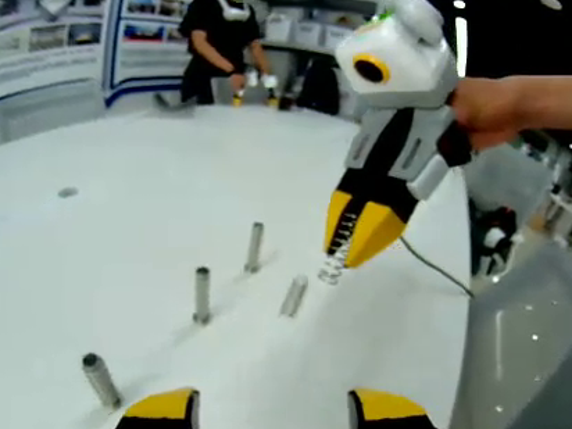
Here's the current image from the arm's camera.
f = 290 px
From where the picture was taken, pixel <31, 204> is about 344 mm away.
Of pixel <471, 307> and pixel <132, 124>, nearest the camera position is pixel <471, 307>.
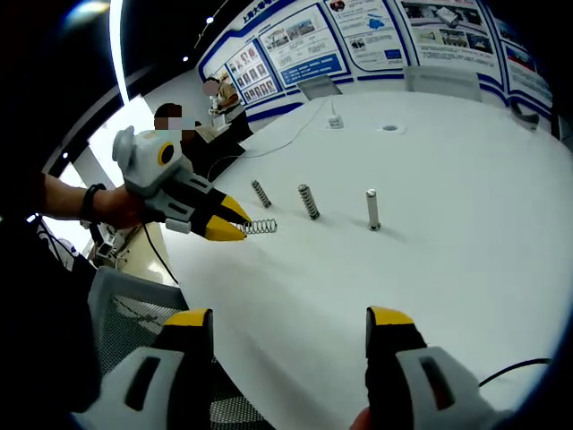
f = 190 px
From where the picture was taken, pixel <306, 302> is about 197 mm away.
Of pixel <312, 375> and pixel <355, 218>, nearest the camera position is pixel <312, 375>.
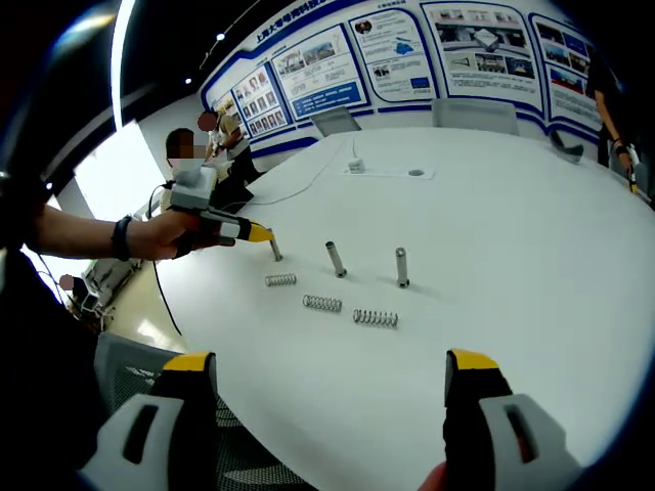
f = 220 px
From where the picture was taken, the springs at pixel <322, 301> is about 282 mm away.
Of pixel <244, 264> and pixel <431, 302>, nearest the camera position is pixel <431, 302>.
